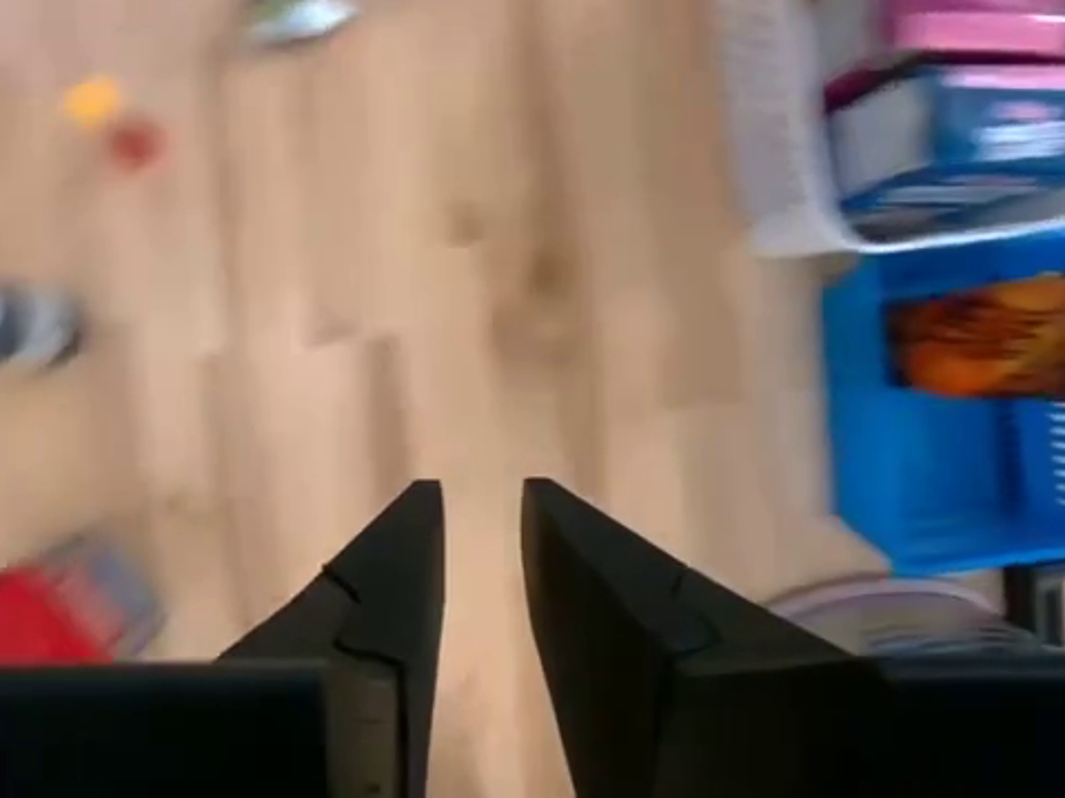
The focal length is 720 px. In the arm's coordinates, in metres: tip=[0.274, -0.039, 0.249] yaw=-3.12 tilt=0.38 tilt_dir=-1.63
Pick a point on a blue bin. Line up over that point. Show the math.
Blue bin: pixel (972, 477)
Going straight down, the gripper lands at: (435, 438)
Gap right in the picture ~ 0.289 m
Gap up in the picture ~ -0.022 m
Picture right, in the arm's axes = (cos(yaw), sin(yaw)) = (cos(-3.12), sin(-3.12)) = (-1.000, -0.022)
Picture up, in the arm's axes = (-sin(yaw), cos(yaw)) = (0.022, -1.000)
Move = gap right * picture right + gap up * picture up = 0.289 * (-1.000, -0.022) + (-0.022) * (0.022, -1.000) = (-0.289, 0.016) m
New position = tip + move = (0.274, -0.039) + (-0.289, 0.016) = (-0.015, -0.023) m
Length of the move = sqrt((-0.289)**2 + 0.016**2) = 0.289 m
Lined up before the move (within 0.02 m)? 0.289 >= 0.02, so no
